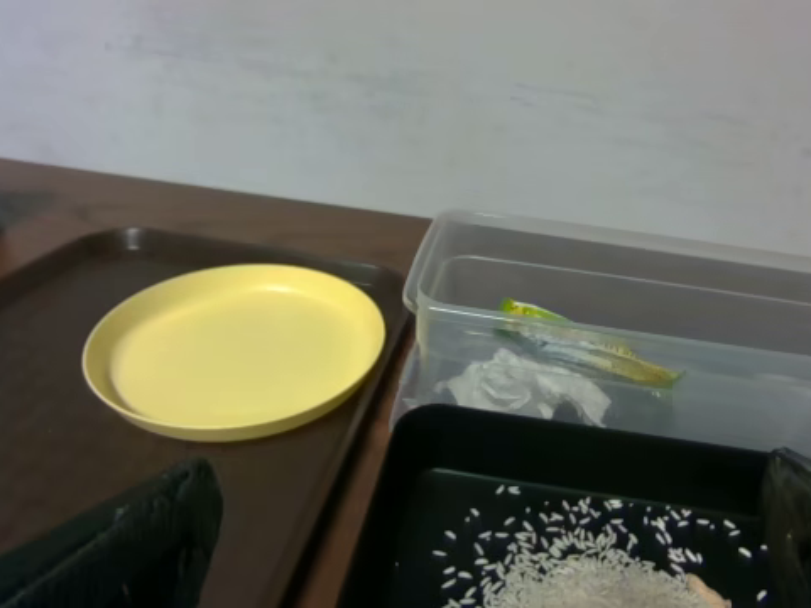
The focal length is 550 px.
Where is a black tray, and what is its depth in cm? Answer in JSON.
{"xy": [46, 453], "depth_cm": 29.1}
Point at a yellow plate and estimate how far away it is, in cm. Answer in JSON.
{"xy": [237, 348], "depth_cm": 37.8}
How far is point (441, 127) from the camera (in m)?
0.56
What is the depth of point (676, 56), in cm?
50.5
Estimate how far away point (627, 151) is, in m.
0.55
